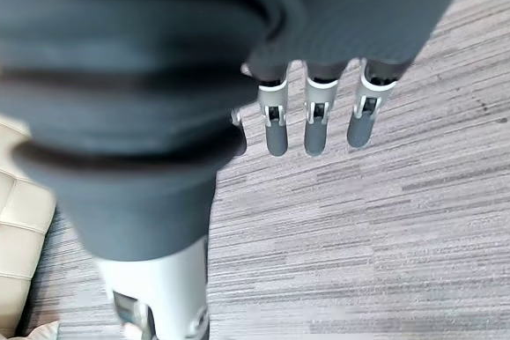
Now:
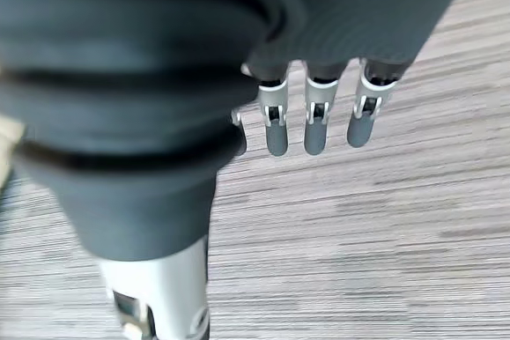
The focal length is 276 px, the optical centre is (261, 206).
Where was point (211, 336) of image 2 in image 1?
[219, 289]
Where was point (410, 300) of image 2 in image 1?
[376, 246]
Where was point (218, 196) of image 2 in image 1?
[222, 178]
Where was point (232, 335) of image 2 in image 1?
[235, 286]
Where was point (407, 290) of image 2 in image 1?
[373, 237]
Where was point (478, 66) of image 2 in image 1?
[443, 32]
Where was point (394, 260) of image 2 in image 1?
[363, 214]
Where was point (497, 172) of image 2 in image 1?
[456, 127]
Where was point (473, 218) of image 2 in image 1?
[432, 171]
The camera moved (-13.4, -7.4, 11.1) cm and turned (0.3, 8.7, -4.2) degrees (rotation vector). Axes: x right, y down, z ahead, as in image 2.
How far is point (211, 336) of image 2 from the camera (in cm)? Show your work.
Same point in image 1: (219, 289)
Lens distortion: small
Corrected for the turn = (219, 289) rotated by (-0.3, -8.7, 4.2) degrees = (168, 289)
Disparity in y = 289 − 336 = -47 px
Pixels from centre = 289 − 206 = 83 px
Depth = (focal length × move down − pixels from centre × move ahead) / disparity = (276 × (-7.4) − 83 × 11.1) / (-47) = (-2042.4 − 921.3) / (-47) = -2963.7 / (-47) = 63.1 cm
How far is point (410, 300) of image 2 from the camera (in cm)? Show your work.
Same point in image 1: (376, 246)
Lens distortion: small
Corrected for the turn = (376, 246) rotated by (-0.3, -8.7, 4.2) degrees = (326, 252)
Disparity in x = 326 − 410 = -84 px
Pixels from centre = 326 − 261 = 65 px
Depth = (focal length × move right − pixels from centre × move ahead) / disparity = (276 × (-13.4) − 65 × 11.1) / (-84) = (-3698.4 − 721.5) / (-84) = -4419.9 / (-84) = 52.6 cm
